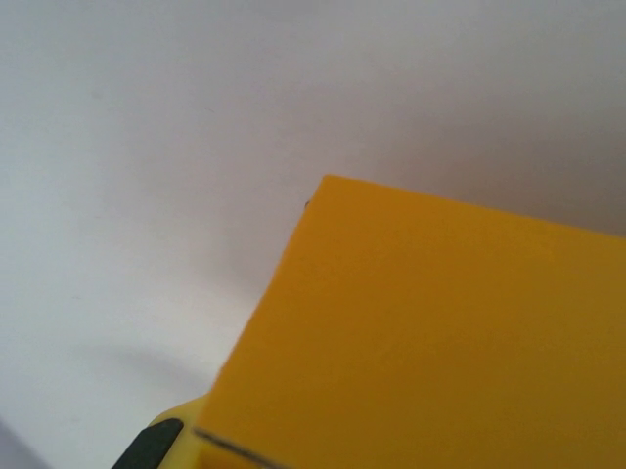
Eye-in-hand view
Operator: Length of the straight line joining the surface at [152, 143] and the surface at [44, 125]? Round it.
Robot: 4 centimeters
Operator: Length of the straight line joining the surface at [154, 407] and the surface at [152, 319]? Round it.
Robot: 7 centimeters
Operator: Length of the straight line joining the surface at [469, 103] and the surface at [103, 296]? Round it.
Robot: 14 centimeters
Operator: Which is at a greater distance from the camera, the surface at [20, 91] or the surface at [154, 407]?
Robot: the surface at [154, 407]
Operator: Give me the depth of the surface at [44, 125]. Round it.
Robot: 11 centimeters
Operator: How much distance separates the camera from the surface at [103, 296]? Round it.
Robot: 15 centimeters
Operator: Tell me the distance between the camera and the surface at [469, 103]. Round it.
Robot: 6 centimeters
